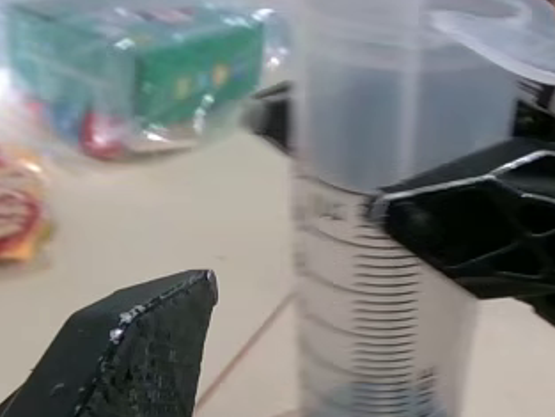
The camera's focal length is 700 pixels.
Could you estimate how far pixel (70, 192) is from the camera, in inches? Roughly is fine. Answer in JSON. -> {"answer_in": 20}
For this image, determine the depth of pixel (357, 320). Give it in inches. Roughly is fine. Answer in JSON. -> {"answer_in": 5}
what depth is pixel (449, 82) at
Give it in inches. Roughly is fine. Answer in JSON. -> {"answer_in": 4}
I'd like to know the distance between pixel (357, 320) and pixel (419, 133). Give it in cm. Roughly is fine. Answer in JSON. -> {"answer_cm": 4}
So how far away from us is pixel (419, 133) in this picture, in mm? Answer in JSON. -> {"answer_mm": 111}
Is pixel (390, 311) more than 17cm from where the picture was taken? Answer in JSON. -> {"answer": false}
